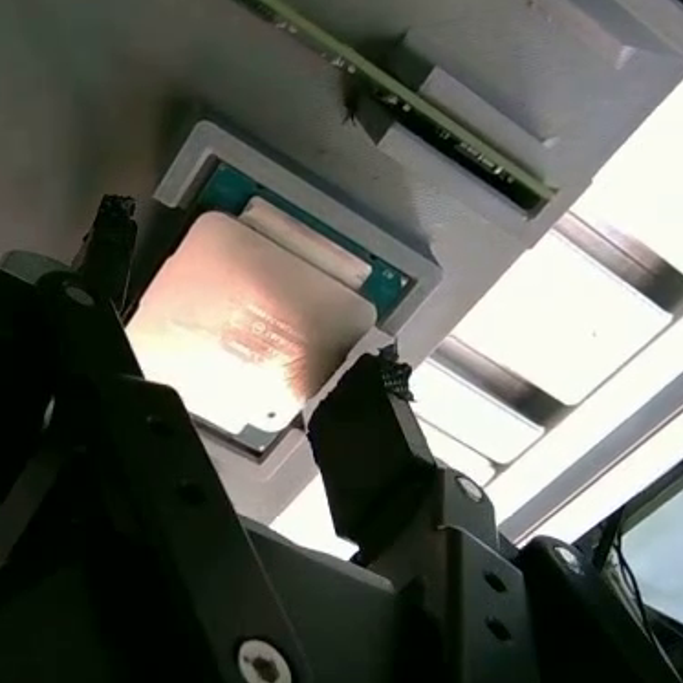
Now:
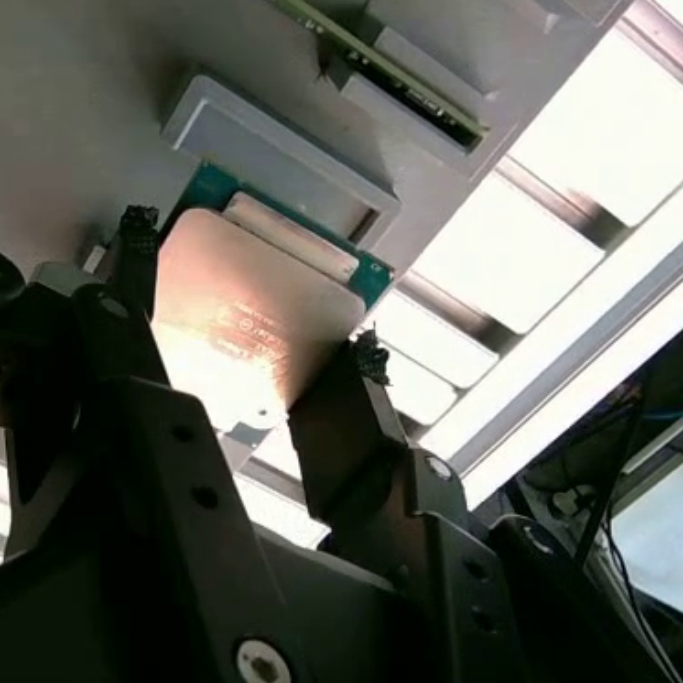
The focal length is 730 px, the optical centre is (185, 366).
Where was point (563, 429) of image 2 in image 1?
[613, 506]
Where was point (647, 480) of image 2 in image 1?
[659, 496]
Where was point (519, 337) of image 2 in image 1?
[568, 409]
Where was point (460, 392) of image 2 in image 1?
[499, 467]
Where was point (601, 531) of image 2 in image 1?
[612, 548]
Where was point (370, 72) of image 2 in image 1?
[412, 120]
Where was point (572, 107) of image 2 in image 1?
[642, 152]
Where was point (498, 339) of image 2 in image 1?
[544, 411]
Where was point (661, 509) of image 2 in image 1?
[673, 526]
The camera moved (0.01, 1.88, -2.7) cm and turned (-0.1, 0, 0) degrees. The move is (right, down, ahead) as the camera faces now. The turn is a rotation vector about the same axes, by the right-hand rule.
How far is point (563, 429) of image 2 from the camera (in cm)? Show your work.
Match in image 1: (613, 506)
Lens distortion: small
Without the rotation = (613, 506) rotated by (0.1, 0, 0) degrees = (613, 505)
Shift in y = 505 - 429 = 76 px
Pixels from centre = 505 - 366 = 139 px
Depth = (focal length * move down - pixels from centre * move ahead) / shift = (730 * 1.88 - 139 * (-2.7)) / 76 = (1372.4 - (-375.3)) / 76 = 1747.7 / 76 = 23.0 cm
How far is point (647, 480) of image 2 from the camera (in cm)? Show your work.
Match in image 1: (659, 496)
Lens distortion: too large to triangulate
Depth by eye ≈ 115.1 cm
